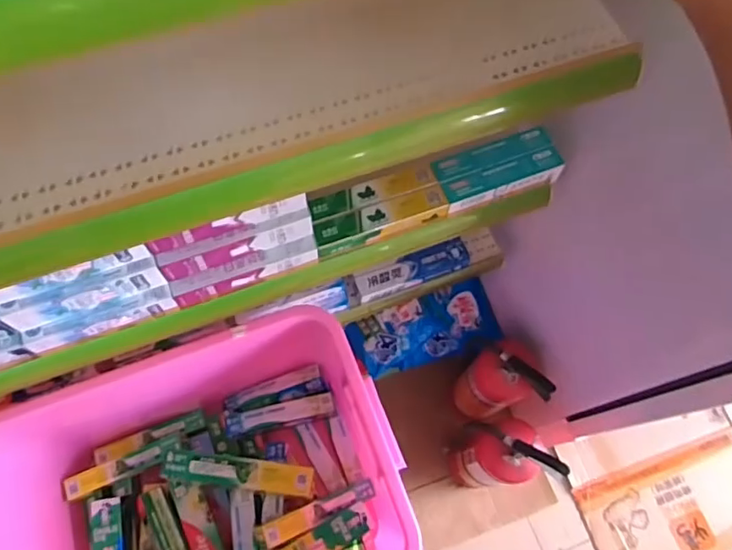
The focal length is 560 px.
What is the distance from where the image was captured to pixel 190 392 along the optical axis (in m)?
0.987

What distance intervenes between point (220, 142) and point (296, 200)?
171 millimetres

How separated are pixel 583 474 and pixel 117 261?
1.241m

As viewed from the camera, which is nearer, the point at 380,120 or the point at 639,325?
the point at 380,120

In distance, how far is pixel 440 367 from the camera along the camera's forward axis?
143.2 cm

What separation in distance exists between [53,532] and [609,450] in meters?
1.290

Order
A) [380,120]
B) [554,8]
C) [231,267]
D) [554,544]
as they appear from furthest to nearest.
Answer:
[554,544] > [231,267] > [554,8] > [380,120]

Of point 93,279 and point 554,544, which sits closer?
point 93,279

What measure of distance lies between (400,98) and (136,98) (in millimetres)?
274

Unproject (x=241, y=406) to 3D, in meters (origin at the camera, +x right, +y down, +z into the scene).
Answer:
(-0.219, 0.231, 0.987)

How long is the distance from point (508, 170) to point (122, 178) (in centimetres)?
54.0

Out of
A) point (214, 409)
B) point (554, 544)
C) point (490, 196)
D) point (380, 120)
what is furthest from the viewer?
point (554, 544)

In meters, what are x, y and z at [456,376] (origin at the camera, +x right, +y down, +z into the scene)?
(0.229, 0.255, 1.416)

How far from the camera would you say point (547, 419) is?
1.232 metres

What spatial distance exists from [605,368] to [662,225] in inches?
12.29

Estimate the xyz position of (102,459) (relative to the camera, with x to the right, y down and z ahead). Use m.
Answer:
(-0.460, 0.323, 0.980)

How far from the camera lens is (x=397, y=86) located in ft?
1.961

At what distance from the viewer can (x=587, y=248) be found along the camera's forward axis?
1.095 meters

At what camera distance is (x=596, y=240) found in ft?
3.513

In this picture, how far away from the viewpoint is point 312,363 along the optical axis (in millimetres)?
1002

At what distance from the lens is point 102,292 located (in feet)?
2.286

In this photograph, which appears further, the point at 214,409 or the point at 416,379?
the point at 416,379

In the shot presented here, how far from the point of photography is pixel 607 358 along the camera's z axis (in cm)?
109.6
